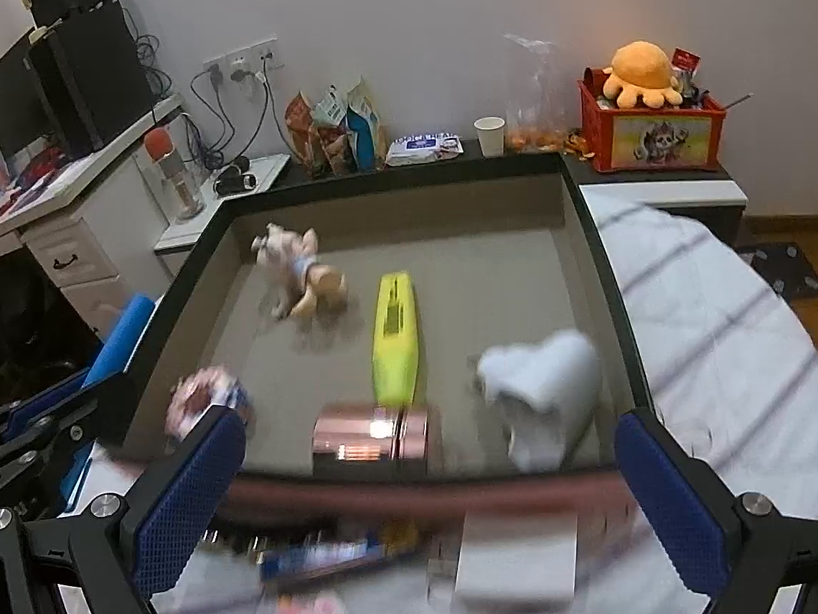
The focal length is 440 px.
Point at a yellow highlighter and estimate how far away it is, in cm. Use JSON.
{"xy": [397, 327], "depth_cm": 26.4}
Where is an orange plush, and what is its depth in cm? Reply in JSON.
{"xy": [640, 70], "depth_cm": 81.2}
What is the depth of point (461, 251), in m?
0.330
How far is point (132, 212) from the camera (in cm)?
94.9
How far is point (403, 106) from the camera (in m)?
1.121
